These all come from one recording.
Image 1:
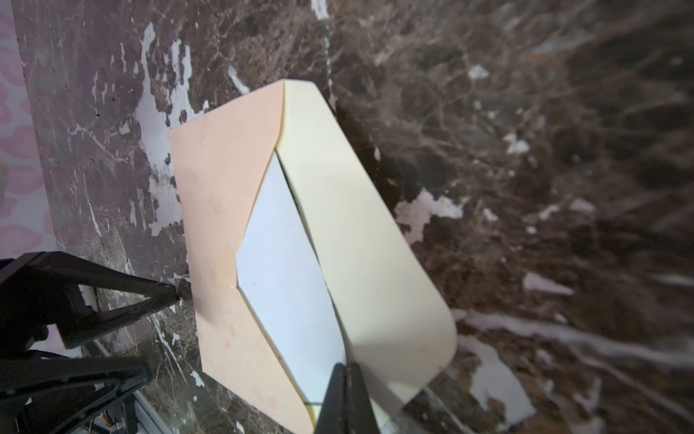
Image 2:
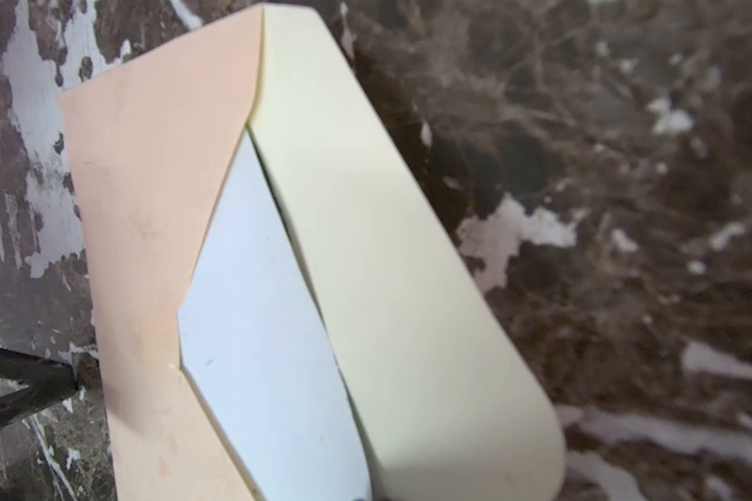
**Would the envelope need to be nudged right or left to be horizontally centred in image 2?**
right

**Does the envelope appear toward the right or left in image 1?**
left

